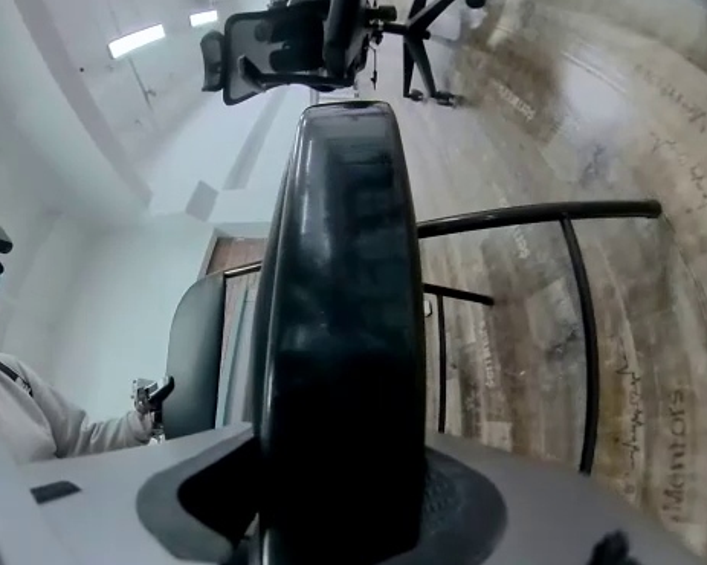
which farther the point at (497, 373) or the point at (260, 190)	the point at (260, 190)
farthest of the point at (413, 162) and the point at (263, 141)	the point at (263, 141)
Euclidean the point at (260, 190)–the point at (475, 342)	82.9 inches
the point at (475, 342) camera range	24.2 inches
